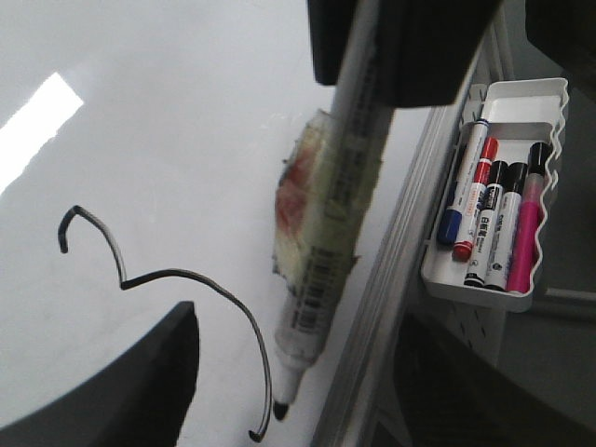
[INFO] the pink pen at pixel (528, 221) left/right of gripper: Right
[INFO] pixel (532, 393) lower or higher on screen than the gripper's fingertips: Lower
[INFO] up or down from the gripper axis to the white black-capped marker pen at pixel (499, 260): Down
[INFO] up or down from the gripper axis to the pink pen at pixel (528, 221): Down
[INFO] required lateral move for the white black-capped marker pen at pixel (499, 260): Right
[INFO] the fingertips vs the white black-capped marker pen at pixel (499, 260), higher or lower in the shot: Lower
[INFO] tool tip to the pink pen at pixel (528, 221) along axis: 26.2 centimeters
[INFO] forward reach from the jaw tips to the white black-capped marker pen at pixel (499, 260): 23.8 centimeters
